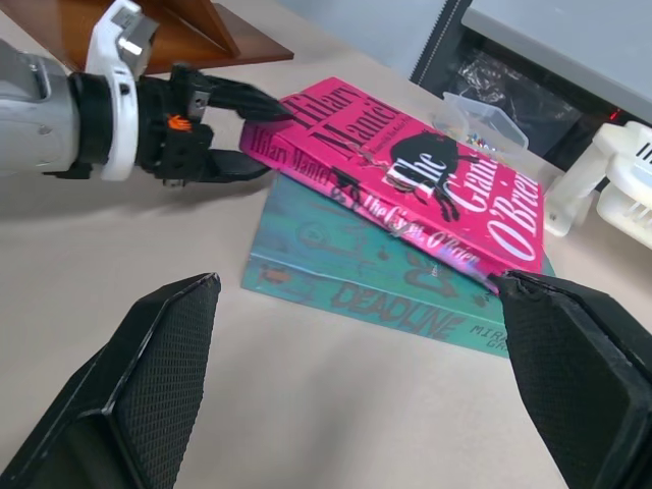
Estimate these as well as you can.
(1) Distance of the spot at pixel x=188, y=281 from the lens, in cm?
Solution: 9.1 cm
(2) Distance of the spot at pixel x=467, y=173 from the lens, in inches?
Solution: 13.2 in
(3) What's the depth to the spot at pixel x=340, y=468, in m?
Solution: 0.196 m
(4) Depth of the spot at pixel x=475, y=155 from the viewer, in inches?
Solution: 14.4 in
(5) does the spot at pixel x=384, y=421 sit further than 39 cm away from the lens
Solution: No
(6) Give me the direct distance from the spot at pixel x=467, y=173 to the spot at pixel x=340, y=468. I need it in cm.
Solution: 24.6 cm
